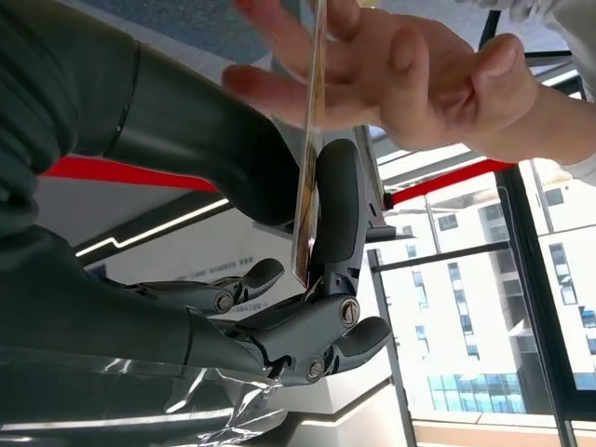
- Going by depth from the camera, is point (541, 271) the nearer one relative to point (447, 406)? Answer in JSON.
- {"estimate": true}
- Depth to point (576, 345), please. Answer in feet. Roughly is fine. Answer in JSON.
- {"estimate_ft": 10}
- How far are point (410, 252) and point (456, 303) from each other (feet)? Roughly is fine. Answer in JSON.
- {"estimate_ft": 2}
- Can you tell how far point (460, 234) is from the camera (feet)? Roughly is fine. Answer in JSON.
- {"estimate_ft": 12}
- Need depth of point (456, 303) from the camera. Answer in feet. Roughly is fine. Answer in JSON.
- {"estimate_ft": 12}
- Quick sanity check: point (503, 270) more than 5.2 ft out from the camera? Answer in JSON.
- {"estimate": true}
- Tell me if point (410, 252) is beyond 5.8 ft from the camera. Answer in JSON.
- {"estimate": true}
